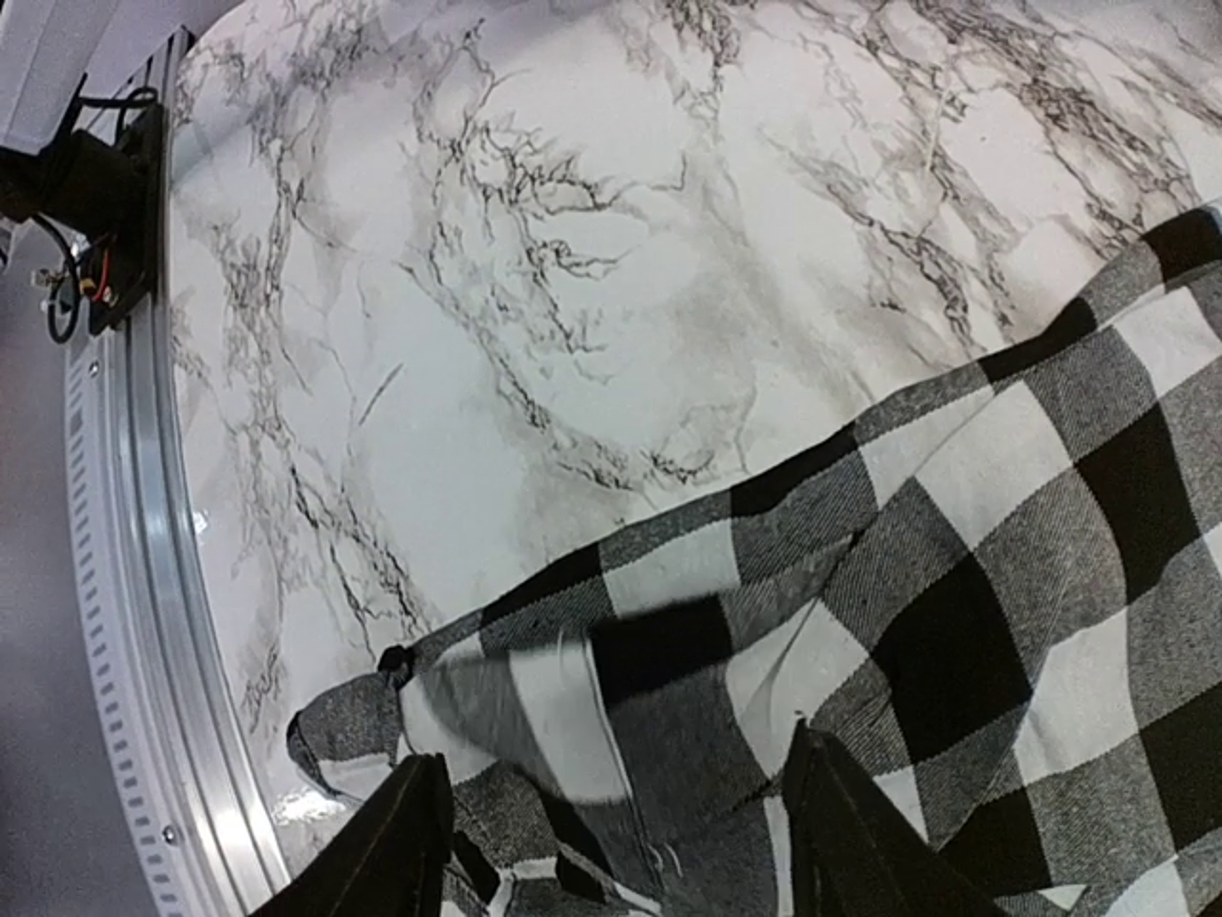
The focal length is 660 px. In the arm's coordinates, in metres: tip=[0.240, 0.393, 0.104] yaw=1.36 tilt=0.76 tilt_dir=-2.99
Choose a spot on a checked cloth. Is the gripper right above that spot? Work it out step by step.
Checked cloth: at (974, 587)
Where the gripper would land: (690, 717)
Error right in the picture ≈ 0.075 m
Error up in the picture ≈ 0.029 m
Picture right, in the arm's axes = (cos(yaw), sin(yaw)) = (cos(1.36), sin(1.36)) = (0.209, 0.978)
Picture up, in the arm's axes = (-sin(yaw), cos(yaw)) = (-0.978, 0.209)
Move = error right × picture right + error up × picture up = 0.075 × (0.209, 0.978) + 0.029 × (-0.978, 0.209) = (-0.013, 0.079) m
Target = tip + move = (0.240, 0.393) + (-0.013, 0.079) = (0.227, 0.472) m
Length of the move = √((-0.013)² + 0.079²) = 0.080 m
Lined up (within 0.02 m)? 0.080 ≥ 0.02, so no
